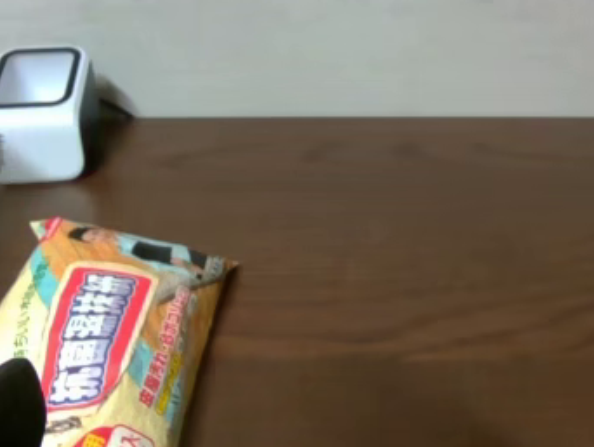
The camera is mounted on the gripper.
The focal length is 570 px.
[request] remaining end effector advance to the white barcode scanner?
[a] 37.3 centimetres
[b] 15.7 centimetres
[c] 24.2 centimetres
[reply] a
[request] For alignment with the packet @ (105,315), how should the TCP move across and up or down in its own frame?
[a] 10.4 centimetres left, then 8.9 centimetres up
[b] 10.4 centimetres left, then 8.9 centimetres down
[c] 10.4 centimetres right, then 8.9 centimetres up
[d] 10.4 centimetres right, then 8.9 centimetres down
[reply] b
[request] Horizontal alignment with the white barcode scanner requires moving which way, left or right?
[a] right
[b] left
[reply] b
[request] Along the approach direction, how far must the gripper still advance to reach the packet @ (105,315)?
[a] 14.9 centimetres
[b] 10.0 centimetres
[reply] a
